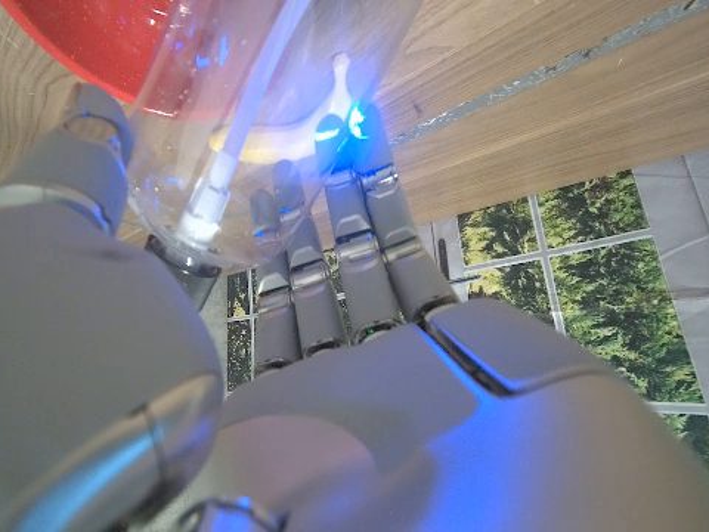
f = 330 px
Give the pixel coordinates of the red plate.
(83,43)
